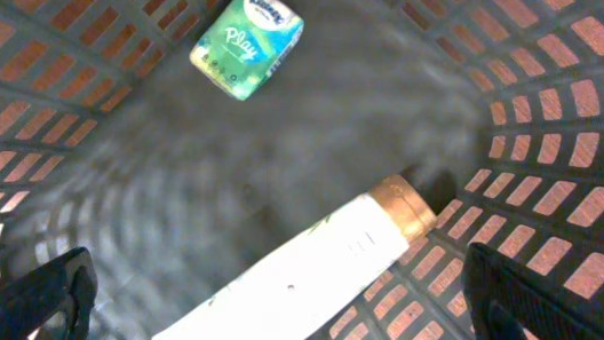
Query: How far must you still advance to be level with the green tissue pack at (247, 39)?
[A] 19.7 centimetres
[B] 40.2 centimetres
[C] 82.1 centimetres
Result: [A] 19.7 centimetres
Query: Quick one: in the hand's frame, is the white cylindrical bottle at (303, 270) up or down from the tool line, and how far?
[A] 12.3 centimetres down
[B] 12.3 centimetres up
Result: [A] 12.3 centimetres down
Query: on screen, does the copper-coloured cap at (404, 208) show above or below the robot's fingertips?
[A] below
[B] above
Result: [B] above
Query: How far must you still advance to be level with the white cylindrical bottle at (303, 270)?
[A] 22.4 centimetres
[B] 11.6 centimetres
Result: [B] 11.6 centimetres
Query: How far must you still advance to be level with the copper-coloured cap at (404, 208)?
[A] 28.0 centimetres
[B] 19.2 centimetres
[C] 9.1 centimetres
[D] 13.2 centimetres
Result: [D] 13.2 centimetres
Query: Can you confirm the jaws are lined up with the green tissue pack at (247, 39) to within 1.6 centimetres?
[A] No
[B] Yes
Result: [A] No
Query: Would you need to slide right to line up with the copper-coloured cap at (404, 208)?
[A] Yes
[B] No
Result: [A] Yes
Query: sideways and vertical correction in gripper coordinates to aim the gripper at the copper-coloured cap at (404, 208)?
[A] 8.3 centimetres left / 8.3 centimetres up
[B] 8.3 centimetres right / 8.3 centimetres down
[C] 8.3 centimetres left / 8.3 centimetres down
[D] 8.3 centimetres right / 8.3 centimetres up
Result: [B] 8.3 centimetres right / 8.3 centimetres down
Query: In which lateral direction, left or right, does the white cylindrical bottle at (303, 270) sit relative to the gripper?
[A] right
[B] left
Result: [A] right
